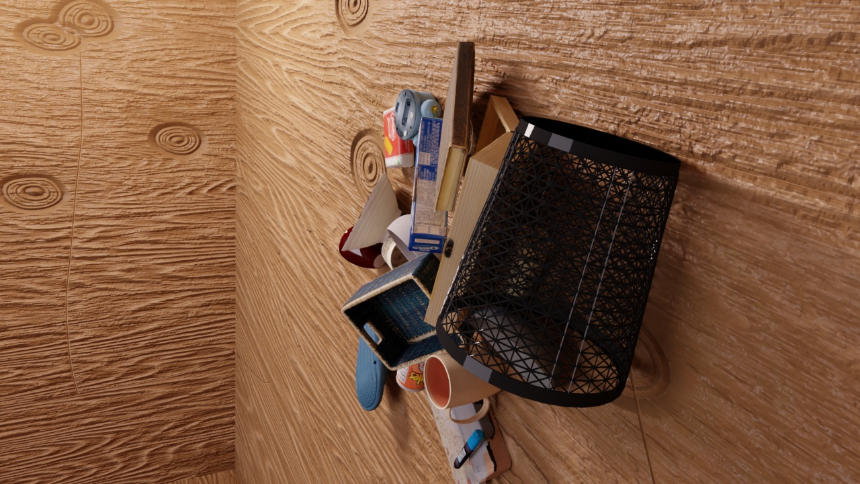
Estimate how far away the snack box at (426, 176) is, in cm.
97.0
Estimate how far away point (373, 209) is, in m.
1.184
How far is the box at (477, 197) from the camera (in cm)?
85.1
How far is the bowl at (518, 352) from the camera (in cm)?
81.7
